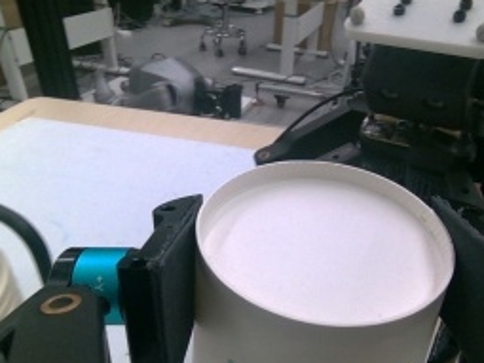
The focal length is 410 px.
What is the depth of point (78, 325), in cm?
6.2
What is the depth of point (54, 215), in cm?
37.6
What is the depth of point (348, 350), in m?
0.065
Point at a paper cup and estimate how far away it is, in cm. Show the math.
Location: (325, 268)
Edges: (199, 302), (435, 316)
Span in pixels = sqrt((435 - 199)^2 + (316 - 302)^2) = 236 px
Actual span: about 4.3 cm
Distance from the camera = focal length * actual span / span in pixels = 410 * 4.3 / 236 = 7.5 cm
